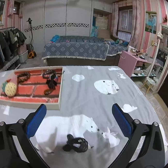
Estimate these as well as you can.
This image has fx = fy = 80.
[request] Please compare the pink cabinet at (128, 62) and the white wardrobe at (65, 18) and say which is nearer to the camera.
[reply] the pink cabinet
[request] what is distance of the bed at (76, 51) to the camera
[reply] 143.1 centimetres
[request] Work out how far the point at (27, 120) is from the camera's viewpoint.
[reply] 6.1 centimetres
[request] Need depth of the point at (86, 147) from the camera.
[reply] 13.4 centimetres
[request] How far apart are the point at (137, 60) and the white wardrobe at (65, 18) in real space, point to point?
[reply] 299.7 centimetres
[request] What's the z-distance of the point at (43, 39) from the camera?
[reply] 268.6 centimetres
